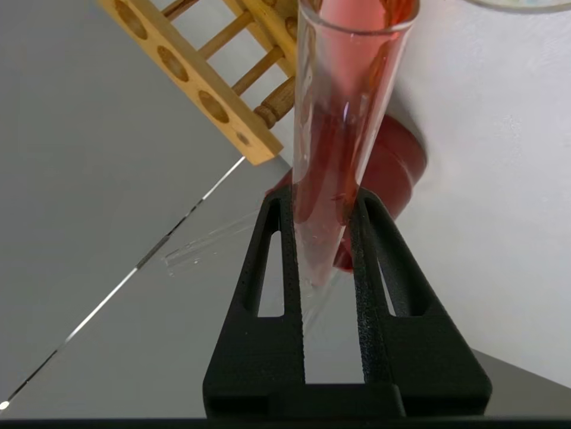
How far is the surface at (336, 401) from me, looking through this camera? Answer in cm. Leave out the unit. 6.0
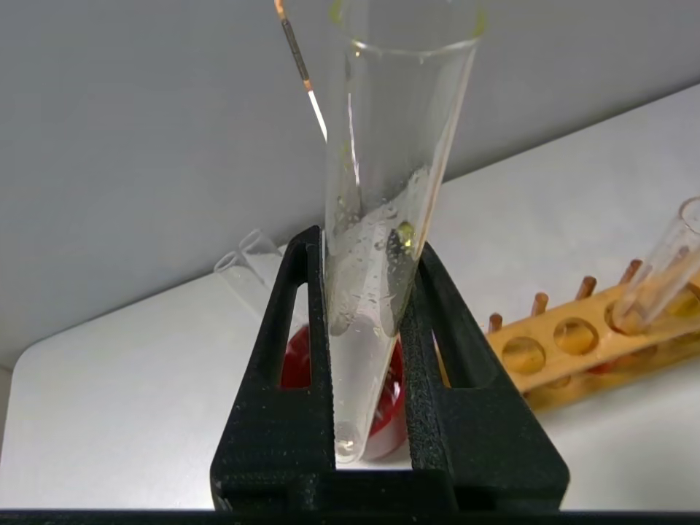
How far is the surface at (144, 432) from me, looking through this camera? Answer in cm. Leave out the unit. 39.0
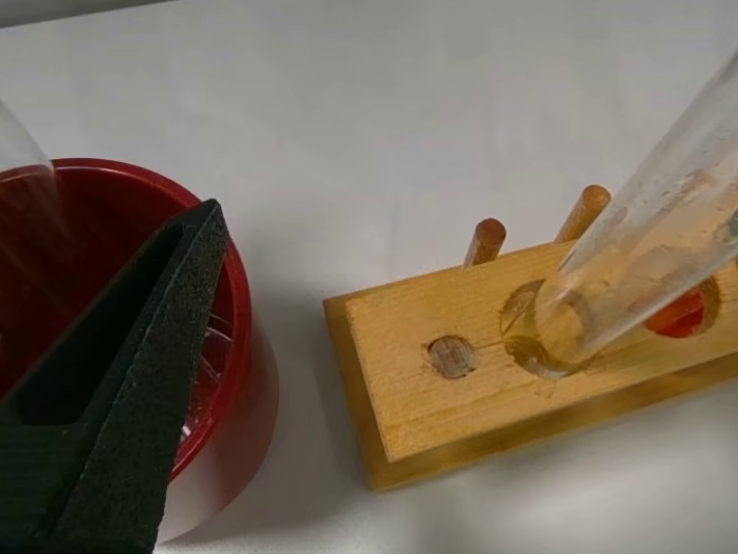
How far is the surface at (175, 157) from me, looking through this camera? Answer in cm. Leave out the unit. 26.4
